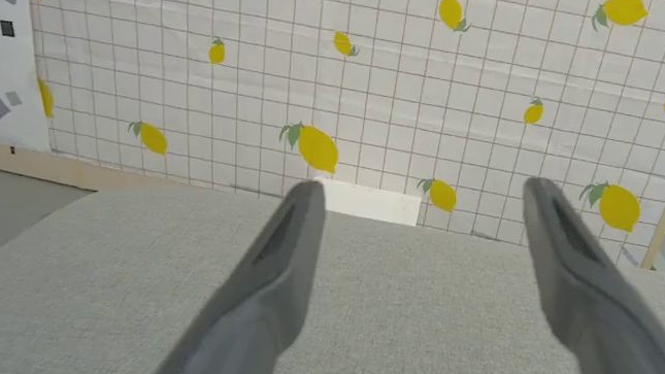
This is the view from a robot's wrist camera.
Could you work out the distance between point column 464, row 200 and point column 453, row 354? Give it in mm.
685 mm

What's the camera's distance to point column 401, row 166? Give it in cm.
97.1 cm

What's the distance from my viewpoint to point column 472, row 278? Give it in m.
0.396 m

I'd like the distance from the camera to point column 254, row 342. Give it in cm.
7.6 cm

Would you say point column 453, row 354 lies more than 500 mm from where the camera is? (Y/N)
N

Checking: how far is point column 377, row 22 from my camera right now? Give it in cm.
86.4 cm

